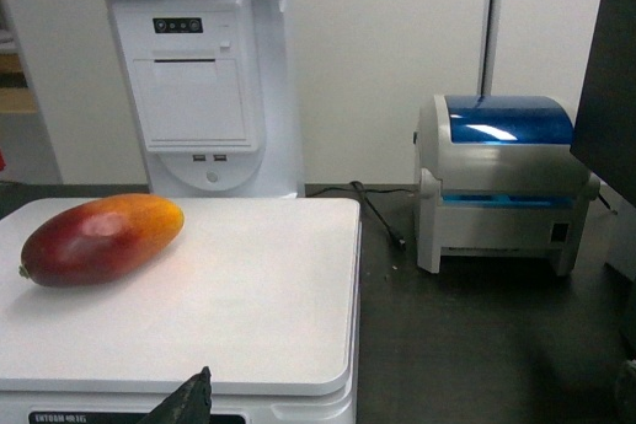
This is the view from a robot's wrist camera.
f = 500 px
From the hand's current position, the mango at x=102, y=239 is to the left.
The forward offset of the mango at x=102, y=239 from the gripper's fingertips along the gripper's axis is 239mm.
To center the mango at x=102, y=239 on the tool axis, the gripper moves 198mm to the left and 84mm down.
